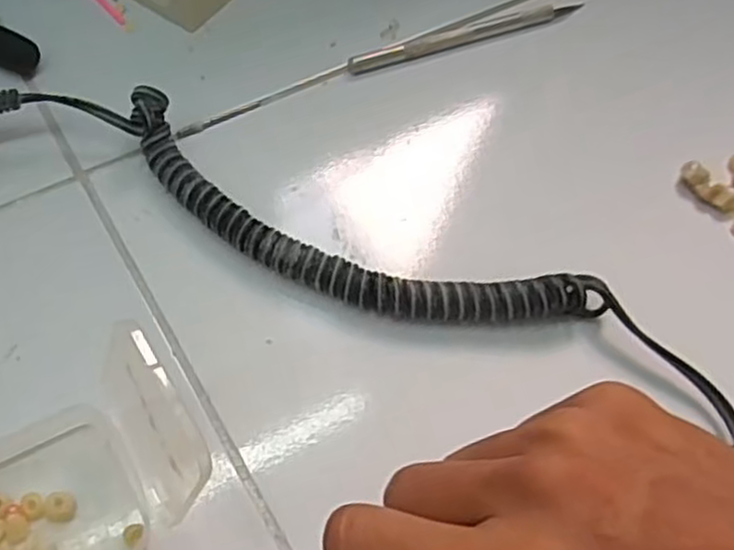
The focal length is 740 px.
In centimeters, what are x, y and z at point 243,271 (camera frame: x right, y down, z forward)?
(-5.3, -0.2, 30.2)

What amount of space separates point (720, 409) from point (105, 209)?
0.253 metres

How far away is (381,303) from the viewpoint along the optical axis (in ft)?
0.981

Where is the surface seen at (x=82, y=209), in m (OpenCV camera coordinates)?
(-0.126, -0.029, 0.305)

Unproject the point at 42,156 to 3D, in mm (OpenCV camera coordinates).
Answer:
(-149, -55, 313)

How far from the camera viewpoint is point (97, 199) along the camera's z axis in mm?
307

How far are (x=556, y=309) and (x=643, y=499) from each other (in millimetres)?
111

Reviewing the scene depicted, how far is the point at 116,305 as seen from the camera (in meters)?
0.286

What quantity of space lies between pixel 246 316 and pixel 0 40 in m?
0.184

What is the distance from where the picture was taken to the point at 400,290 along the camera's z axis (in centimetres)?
29.7

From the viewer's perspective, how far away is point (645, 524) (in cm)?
20.0

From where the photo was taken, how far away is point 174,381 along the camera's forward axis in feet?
0.903

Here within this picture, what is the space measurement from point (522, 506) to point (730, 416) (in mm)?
137

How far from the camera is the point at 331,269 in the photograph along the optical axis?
29.5 cm

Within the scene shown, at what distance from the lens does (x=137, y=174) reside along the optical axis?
0.317m

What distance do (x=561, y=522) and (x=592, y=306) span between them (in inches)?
5.36

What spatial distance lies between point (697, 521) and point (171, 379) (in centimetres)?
17.1

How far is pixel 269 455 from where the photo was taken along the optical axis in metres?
0.270
